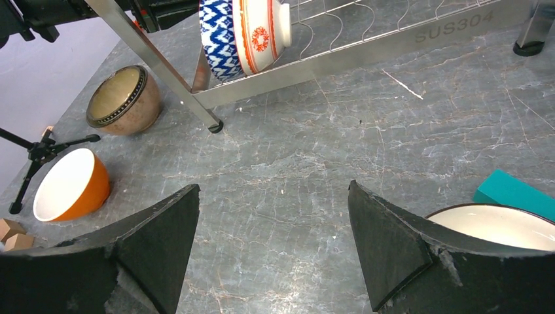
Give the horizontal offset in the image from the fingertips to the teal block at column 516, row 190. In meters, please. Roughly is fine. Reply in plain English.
The left-right offset of the teal block at column 516, row 190 with respect to the end effector is 0.18 m to the right.

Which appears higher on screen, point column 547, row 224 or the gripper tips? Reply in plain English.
In the photo, the gripper tips appear higher than point column 547, row 224.

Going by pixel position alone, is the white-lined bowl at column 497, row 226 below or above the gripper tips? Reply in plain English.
The white-lined bowl at column 497, row 226 appears below the gripper tips in the image.

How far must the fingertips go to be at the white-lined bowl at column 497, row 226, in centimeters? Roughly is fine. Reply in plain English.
Measured at the fingertips, my distance to the white-lined bowl at column 497, row 226 is 15 cm.

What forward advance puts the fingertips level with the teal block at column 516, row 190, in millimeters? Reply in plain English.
Projected onto the approach axis, the distance from the fingertips to the teal block at column 516, row 190 comes to 34 mm.

